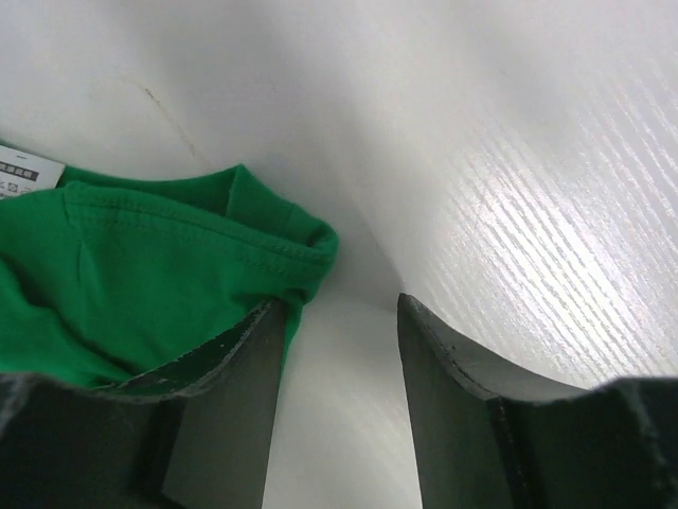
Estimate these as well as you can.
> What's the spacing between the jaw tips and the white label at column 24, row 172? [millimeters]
about 128 mm
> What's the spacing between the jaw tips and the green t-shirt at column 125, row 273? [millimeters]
about 80 mm
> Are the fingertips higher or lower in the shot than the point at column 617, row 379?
higher
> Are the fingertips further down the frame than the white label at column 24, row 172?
yes
